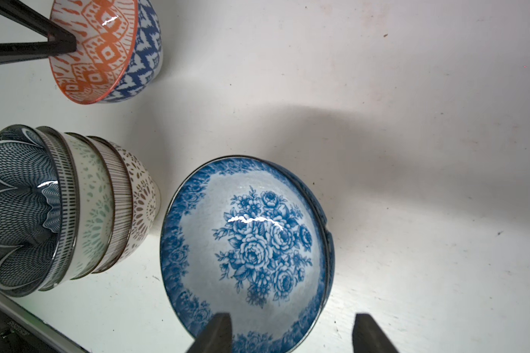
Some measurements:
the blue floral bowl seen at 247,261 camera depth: 20.6 cm.
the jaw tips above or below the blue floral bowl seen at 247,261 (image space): Below.
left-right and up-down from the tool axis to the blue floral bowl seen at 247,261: Left: 3.2 cm / down: 5.8 cm.
